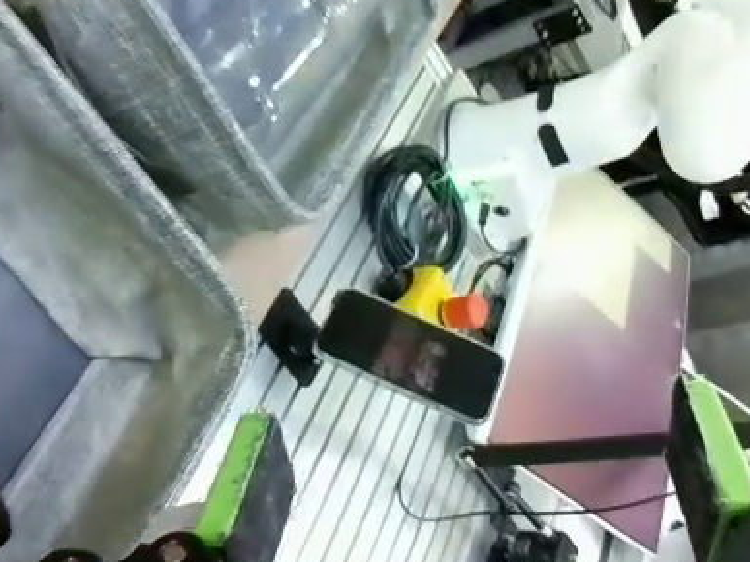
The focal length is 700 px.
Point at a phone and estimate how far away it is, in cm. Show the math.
Pixel: (442, 369)
Edges: (328, 317), (496, 393)
Size in pixels = √((496 - 328)² + (393 - 317)²) = 184 px
Actual size ≈ 15.9 cm
Depth = focal length · actual size / size in pixels = 700 · 15.9 / 184 = 60.5 cm
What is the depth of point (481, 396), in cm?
58.1
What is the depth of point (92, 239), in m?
0.33
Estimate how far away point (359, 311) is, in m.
0.61
